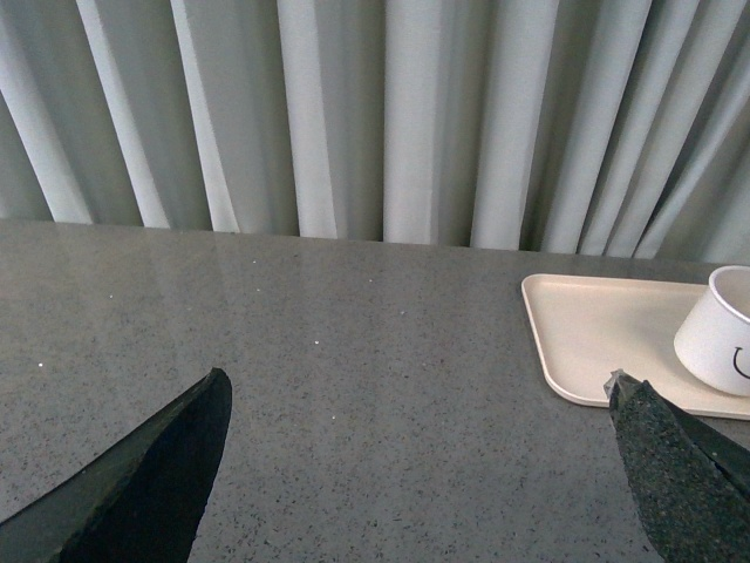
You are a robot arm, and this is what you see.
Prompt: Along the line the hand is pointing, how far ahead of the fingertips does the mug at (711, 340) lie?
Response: about 25.5 centimeters

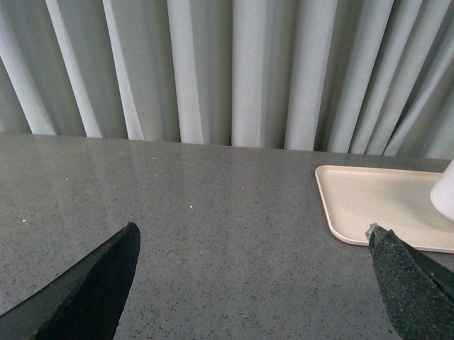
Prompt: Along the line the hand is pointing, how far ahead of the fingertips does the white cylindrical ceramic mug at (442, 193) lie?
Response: about 25.0 centimeters

